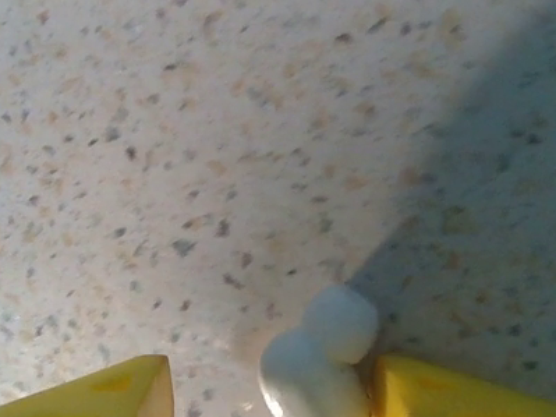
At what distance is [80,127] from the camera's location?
0.11 m

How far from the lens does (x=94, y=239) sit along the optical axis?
0.11 meters

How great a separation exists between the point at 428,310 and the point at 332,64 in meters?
0.04

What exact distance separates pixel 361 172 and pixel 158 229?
0.139 ft

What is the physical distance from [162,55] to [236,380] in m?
0.06

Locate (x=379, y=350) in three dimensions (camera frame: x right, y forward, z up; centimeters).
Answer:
(1.7, 9.5, -2.4)

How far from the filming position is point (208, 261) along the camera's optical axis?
0.344 feet

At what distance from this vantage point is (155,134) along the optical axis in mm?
104

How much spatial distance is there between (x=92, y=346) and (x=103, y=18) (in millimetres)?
69

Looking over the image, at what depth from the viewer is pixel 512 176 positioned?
83 mm

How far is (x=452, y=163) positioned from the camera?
85 mm

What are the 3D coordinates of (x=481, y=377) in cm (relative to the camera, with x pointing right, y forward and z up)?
(3.3, 9.0, -2.7)

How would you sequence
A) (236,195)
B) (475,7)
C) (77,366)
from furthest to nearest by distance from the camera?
(77,366) > (236,195) > (475,7)

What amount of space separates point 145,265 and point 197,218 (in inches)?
0.64

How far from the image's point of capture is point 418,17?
0.08 m

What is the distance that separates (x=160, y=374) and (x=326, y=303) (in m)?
0.03

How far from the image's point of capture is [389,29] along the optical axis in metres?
0.09

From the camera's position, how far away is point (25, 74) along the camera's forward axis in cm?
11.3

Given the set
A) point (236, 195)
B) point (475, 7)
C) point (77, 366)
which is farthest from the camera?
point (77, 366)

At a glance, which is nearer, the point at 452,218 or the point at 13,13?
the point at 452,218

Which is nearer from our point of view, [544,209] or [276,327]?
[544,209]

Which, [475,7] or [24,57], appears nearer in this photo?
[475,7]

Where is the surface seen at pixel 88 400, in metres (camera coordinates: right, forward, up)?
(-0.026, 0.075, -0.026)
